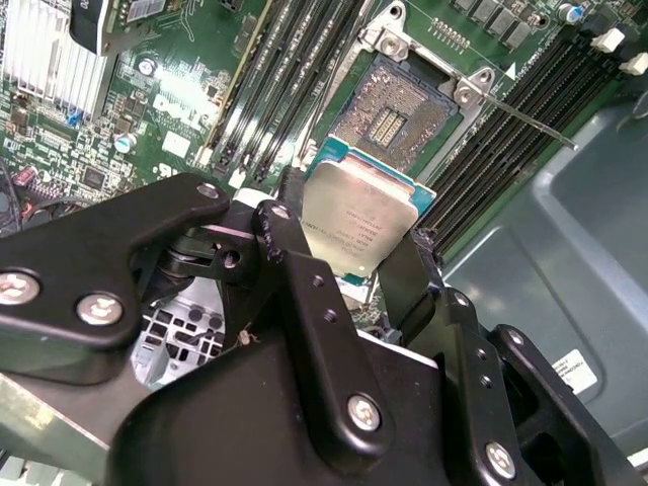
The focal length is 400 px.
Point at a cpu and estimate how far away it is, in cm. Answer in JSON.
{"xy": [359, 227], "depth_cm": 14.9}
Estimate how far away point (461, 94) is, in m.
0.199
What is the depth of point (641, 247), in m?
0.165
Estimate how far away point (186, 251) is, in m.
0.100
